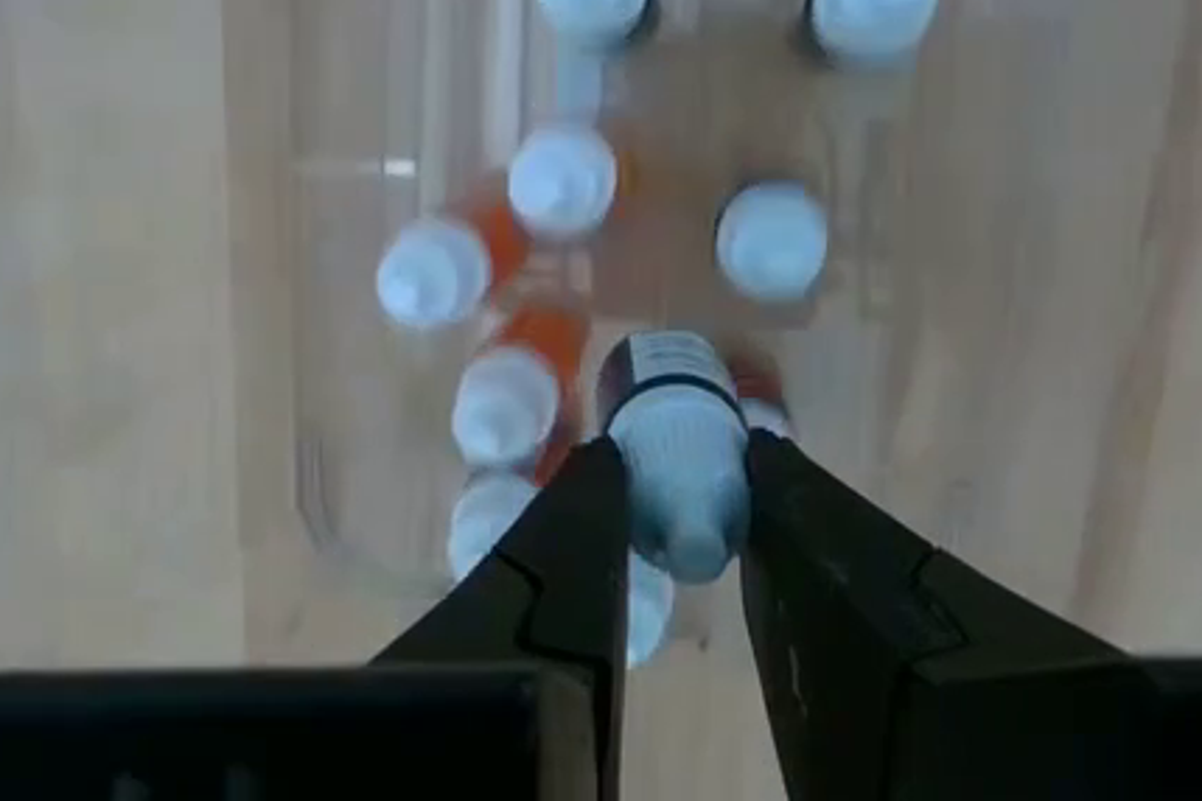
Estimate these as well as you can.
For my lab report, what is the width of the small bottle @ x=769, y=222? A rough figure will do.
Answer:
Best guess: 2 centimeters.
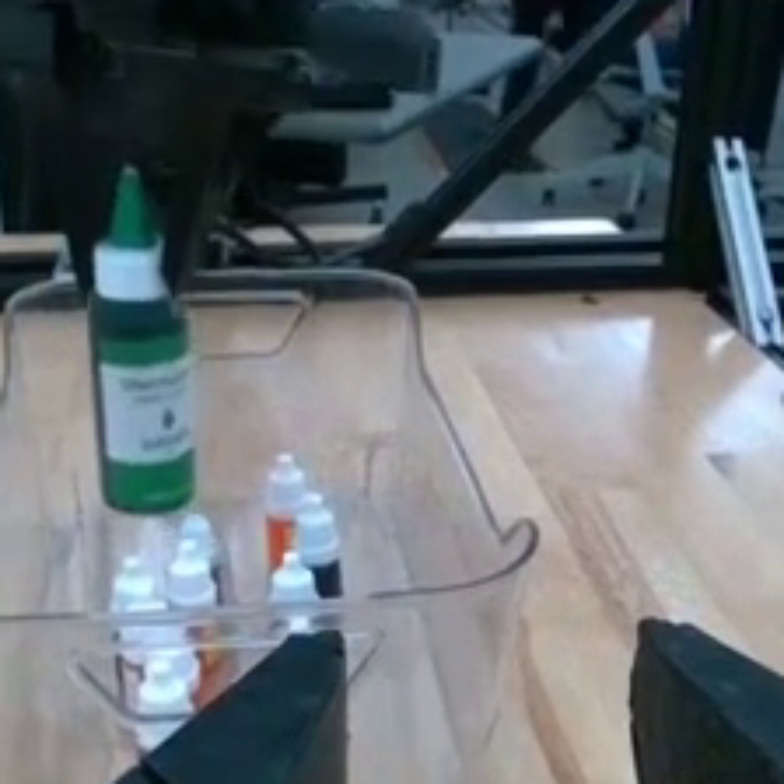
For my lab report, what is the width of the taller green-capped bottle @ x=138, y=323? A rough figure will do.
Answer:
Best guess: 3 centimeters.
